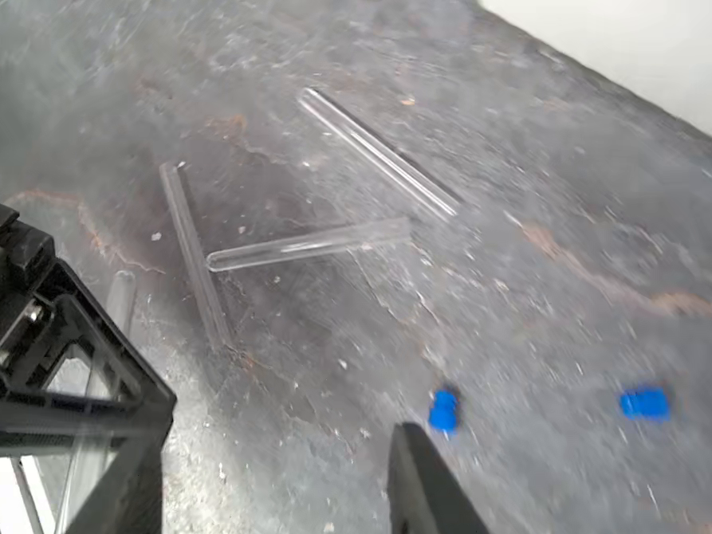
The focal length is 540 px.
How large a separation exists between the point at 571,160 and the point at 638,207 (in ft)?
0.157

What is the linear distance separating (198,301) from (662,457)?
297 mm

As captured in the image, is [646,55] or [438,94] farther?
[438,94]

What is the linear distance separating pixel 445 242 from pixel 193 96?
0.242 m

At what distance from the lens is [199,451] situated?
14.73 inches

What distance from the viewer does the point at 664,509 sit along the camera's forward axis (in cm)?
34.4

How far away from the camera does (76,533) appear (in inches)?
2.82

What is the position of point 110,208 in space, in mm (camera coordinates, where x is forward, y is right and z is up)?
(425, -208, 46)

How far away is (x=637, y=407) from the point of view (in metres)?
0.348

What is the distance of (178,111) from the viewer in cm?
43.9

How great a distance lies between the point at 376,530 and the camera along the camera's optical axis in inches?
13.96

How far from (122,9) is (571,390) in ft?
1.578

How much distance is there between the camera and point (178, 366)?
1.275ft

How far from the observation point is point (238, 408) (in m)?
0.378

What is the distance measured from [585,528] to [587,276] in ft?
0.434

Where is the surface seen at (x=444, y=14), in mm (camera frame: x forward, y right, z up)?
(429, 71, 193)

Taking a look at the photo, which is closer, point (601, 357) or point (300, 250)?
point (601, 357)

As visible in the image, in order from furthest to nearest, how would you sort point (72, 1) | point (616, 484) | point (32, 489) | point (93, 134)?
point (72, 1)
point (93, 134)
point (32, 489)
point (616, 484)

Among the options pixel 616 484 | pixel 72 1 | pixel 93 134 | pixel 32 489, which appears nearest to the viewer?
pixel 616 484

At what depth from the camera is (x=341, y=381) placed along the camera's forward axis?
375mm

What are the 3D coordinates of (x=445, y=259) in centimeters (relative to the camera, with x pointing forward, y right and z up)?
(38.6, 5.8, 0.8)

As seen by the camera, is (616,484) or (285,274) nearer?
(616,484)

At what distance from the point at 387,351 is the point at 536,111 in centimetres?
19.4
